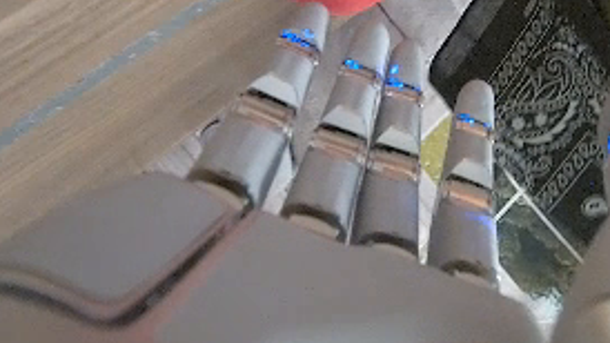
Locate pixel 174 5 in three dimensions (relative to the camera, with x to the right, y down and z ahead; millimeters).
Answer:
(-67, -84, 285)

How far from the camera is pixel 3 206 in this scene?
1.264 feet

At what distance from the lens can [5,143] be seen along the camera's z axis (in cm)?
30.6

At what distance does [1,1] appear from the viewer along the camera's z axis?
202 mm

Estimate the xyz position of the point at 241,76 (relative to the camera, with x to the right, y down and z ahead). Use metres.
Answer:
(-0.055, -0.084, 0.489)

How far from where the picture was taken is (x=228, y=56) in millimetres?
414

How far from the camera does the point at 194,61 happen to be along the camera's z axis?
0.375 m

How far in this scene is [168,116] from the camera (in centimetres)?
44.9

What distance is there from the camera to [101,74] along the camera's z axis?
0.995ft

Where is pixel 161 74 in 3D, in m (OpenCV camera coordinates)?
(-0.091, -0.061, 0.357)

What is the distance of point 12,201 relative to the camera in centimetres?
38.8

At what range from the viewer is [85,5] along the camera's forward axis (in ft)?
0.776
